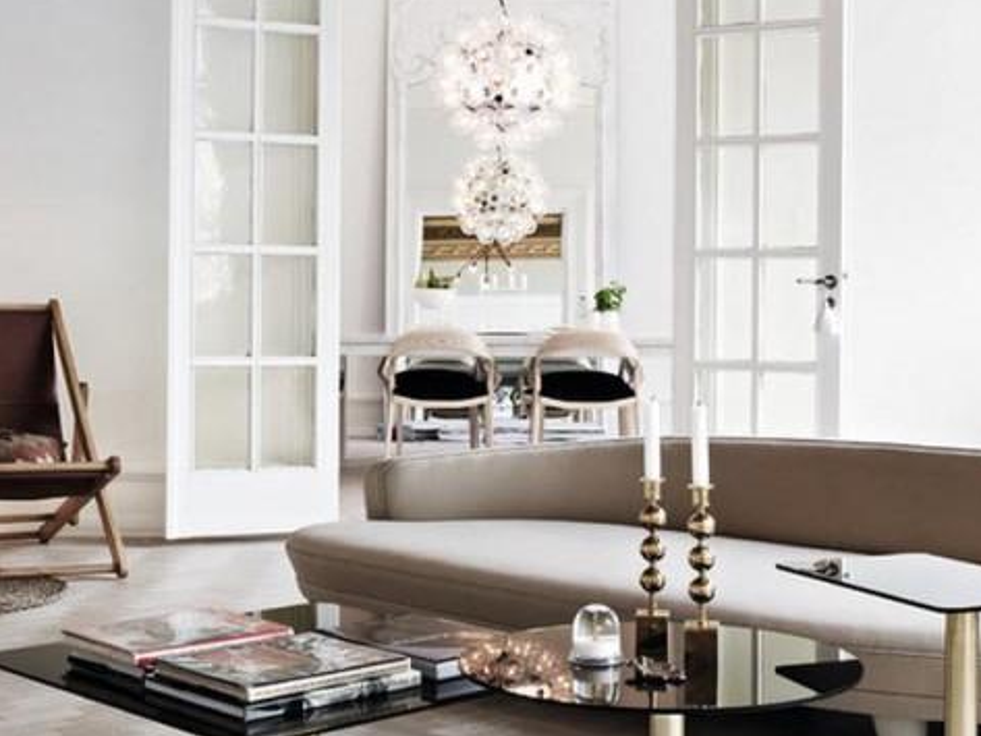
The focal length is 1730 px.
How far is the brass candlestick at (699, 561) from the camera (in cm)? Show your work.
Endpoints: (701, 484), (700, 620)
Real size ≈ 24.8 cm
Size in pixels = √((701 − 700)² + (620 − 484)²) = 136 px
Depth = focal length × real size / size in pixels = 1730 × 24.8 / 136 = 315.5 cm
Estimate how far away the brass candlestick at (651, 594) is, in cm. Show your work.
Endpoints: (653, 477), (651, 685)
Real size ≈ 37.1 cm
Size in pixels = √((653 − 651)² + (685 − 477)²) = 208 px
Depth = focal length × real size / size in pixels = 1730 × 37.1 / 208 = 308.6 cm
